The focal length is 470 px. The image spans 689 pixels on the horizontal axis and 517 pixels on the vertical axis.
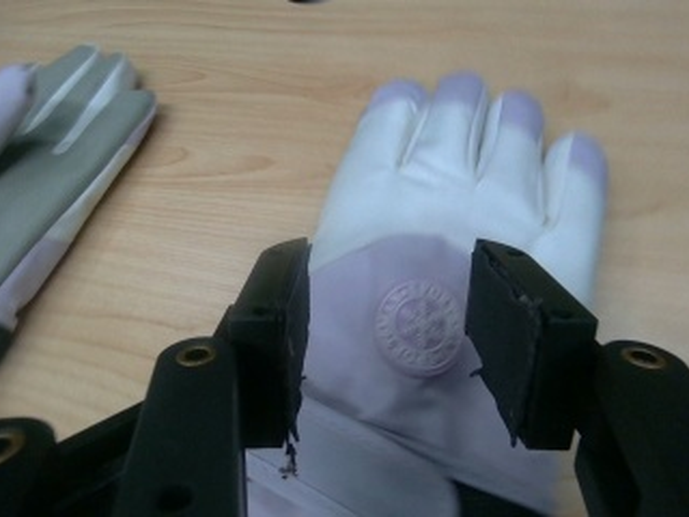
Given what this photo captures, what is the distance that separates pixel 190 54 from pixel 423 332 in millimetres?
255

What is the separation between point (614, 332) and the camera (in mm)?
178

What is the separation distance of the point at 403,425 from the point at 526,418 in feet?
0.205

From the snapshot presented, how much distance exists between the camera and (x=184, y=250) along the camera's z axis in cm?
22.4

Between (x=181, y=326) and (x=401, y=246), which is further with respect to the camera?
(x=181, y=326)

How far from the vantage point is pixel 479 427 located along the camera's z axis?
129 millimetres

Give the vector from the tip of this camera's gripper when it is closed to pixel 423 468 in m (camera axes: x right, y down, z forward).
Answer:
(0.013, 0.050, 0.014)

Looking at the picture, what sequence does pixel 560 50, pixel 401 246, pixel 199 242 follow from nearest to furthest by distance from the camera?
pixel 401 246 → pixel 199 242 → pixel 560 50

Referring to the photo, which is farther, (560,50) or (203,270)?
(560,50)

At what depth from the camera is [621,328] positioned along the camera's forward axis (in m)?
0.179

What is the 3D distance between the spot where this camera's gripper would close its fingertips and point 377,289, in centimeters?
4.6

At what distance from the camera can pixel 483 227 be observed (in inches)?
6.34

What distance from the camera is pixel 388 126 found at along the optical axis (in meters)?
0.195

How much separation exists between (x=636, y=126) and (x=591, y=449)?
21.5cm

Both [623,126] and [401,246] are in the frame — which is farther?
[623,126]

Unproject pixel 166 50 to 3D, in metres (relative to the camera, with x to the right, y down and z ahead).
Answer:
(-0.118, -0.139, 0.310)

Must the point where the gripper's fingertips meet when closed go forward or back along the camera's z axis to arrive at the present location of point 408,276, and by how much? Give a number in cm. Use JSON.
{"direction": "forward", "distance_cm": 4.5}

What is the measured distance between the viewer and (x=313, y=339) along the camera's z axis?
156 millimetres

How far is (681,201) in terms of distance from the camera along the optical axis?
204mm

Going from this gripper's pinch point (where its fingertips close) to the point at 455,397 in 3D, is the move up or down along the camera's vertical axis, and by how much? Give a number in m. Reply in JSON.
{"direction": "down", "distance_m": 0.033}

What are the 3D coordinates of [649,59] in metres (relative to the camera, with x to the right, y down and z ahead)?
(0.165, -0.108, 0.251)

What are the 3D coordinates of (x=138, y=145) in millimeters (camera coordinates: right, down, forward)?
(-117, -64, 265)

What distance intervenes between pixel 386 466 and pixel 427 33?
253 millimetres

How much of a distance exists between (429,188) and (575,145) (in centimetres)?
6.4

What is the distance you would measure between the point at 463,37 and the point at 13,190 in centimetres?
25.6

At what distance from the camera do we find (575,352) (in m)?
0.072

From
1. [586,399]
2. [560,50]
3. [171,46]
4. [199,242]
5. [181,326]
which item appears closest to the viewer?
[586,399]
